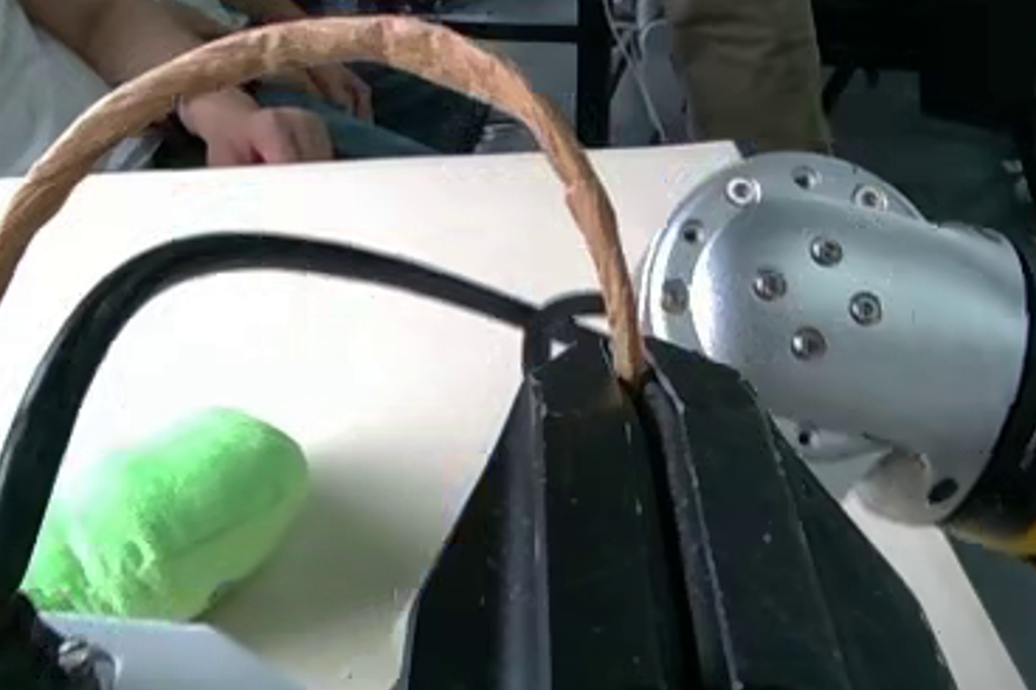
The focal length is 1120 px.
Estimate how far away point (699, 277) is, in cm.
19.1
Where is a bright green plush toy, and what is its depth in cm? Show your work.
Location: (184, 513)
Opposite edges: (130, 448), (205, 609)
Size in the image = sqrt((205 - 130)^2 + (609 - 448)^2) = 178 px
Real size ≈ 4.4 cm
Depth = focal length * real size / size in the image = 1120 * 4.4 / 178 = 27.7 cm
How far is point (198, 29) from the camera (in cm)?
97.5
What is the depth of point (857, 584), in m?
0.067
